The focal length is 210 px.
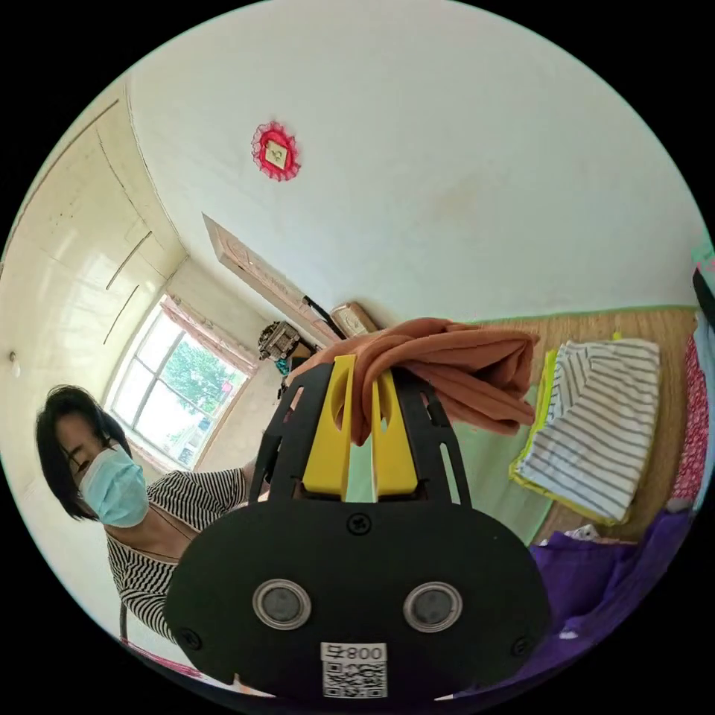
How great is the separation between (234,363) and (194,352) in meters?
0.815

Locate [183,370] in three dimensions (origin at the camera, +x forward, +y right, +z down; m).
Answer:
(2.823, -3.017, 0.139)

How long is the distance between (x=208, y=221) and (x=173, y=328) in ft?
8.011

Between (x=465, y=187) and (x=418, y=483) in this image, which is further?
(x=465, y=187)

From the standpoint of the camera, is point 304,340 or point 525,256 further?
point 304,340

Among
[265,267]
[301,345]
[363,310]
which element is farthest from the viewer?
[301,345]

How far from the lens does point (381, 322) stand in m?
1.287

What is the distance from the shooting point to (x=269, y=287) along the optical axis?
84.13 inches

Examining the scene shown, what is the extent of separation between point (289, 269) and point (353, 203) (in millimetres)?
850

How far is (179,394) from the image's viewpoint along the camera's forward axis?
2.813 meters

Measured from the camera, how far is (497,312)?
0.721m

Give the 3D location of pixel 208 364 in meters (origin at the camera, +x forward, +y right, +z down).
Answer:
(2.988, -2.543, 0.036)

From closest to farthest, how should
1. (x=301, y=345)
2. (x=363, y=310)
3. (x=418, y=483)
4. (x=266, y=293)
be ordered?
(x=418, y=483) < (x=363, y=310) < (x=266, y=293) < (x=301, y=345)

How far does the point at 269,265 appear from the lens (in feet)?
5.156

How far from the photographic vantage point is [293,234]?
95.7cm

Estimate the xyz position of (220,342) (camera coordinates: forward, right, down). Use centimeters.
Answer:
(288.3, -222.0, -32.1)

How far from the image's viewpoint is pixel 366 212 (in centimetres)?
64.5

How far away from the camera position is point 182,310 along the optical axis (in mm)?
2536

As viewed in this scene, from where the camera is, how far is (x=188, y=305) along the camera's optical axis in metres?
2.609

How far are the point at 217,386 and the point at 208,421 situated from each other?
27.57 inches

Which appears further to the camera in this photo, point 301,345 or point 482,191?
point 301,345

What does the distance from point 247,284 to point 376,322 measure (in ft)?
6.104

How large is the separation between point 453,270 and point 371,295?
505 millimetres
